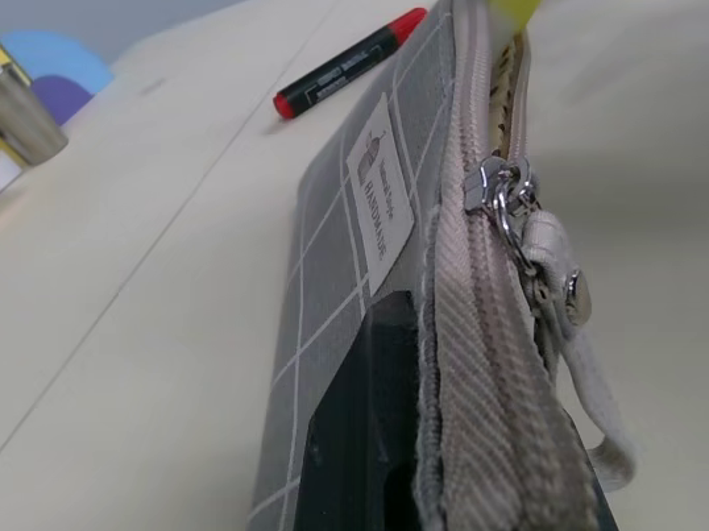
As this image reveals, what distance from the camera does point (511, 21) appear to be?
0.137 meters

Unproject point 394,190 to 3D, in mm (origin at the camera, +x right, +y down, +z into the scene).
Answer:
(10, -19, 132)

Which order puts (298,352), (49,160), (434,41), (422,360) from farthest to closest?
(49,160) → (298,352) → (434,41) → (422,360)

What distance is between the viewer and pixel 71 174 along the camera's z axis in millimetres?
453

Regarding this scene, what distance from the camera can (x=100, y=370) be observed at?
0.762ft

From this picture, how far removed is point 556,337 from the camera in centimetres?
7.8

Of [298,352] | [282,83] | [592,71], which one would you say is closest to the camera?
[298,352]

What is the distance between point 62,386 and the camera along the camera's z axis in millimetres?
235

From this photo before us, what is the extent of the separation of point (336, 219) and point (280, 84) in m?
0.259

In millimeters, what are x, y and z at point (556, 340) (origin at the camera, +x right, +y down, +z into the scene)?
(31, 11, 78)

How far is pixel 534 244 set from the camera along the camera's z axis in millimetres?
72

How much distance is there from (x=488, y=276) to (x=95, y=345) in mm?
230

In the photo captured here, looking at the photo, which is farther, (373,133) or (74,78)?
(74,78)

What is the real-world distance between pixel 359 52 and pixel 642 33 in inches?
6.99

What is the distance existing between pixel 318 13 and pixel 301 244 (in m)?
0.369

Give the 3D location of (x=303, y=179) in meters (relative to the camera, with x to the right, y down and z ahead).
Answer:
(-0.026, -0.044, 0.270)

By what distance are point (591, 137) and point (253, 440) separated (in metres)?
0.163

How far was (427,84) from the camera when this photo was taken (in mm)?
132

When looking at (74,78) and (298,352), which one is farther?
(74,78)

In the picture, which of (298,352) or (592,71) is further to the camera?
(592,71)

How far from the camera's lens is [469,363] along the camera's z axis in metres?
0.062

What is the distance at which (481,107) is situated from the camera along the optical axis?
99 mm
